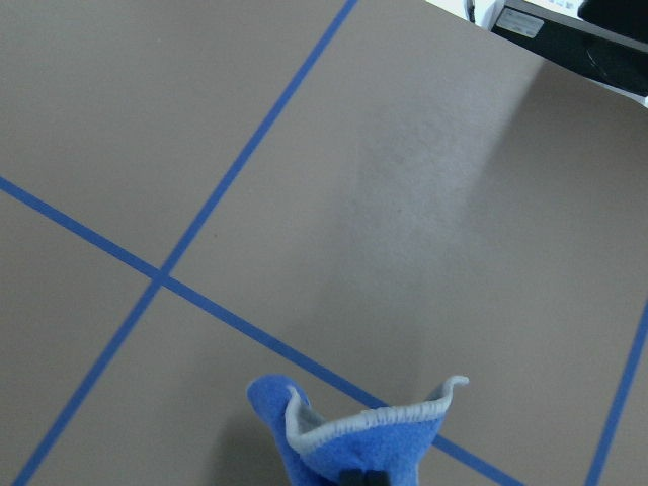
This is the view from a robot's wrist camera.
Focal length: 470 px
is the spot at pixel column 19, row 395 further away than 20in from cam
no
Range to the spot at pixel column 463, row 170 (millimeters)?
Roughly 462mm from the viewpoint.
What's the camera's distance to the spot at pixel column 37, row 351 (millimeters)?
That's 392mm.
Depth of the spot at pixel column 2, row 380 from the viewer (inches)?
Roughly 15.1in from the viewpoint.
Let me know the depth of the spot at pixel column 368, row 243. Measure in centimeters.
Depth: 43.5cm.
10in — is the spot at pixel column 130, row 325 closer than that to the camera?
no
